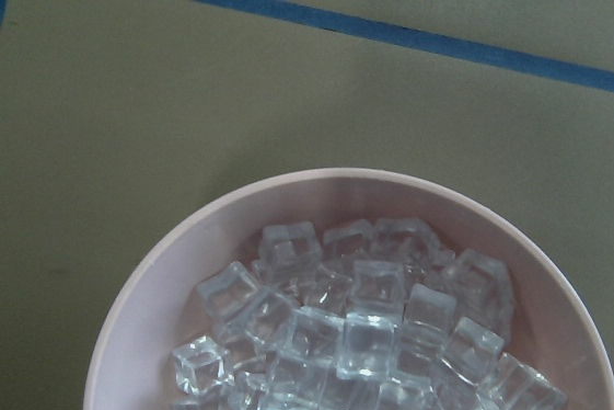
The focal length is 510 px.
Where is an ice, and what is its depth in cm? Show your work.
Location: (203, 362)
Edges: (175, 376), (229, 352)
Apparent span = sqrt((229 - 175)^2 + (376 - 352)^2) = 59 px
Physical span ≈ 2.8 cm
Depth = focal length * physical span / apparent span = 510 * 2.8 / 59 = 24.2 cm
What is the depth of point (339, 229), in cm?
24.2
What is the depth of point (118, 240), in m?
0.293
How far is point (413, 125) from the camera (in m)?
0.278
